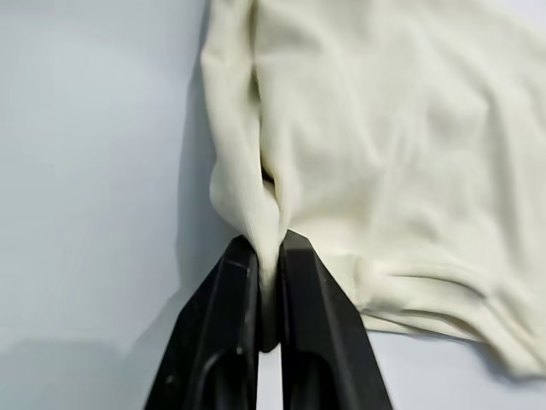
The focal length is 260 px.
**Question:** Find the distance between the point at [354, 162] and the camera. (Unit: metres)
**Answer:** Somewhere near 0.106 m.

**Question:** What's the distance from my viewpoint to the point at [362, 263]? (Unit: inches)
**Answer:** Estimated at 4.4 in.

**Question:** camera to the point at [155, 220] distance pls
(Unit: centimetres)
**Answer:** The point at [155, 220] sits about 9.9 cm away.

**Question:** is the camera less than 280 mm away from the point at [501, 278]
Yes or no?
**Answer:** Yes.

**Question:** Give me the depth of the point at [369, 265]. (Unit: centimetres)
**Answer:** Maybe 11.4 cm.

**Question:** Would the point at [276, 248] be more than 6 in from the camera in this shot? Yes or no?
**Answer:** No.

